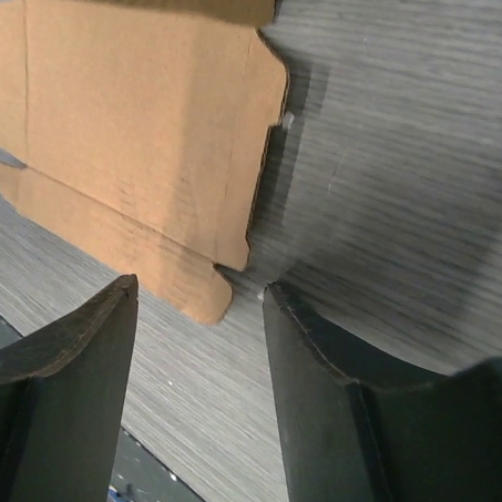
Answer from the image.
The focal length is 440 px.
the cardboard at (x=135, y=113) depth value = 168 mm.
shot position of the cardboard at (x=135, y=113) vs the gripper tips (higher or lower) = Higher.
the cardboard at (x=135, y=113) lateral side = Left.
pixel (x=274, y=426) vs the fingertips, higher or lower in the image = Lower.
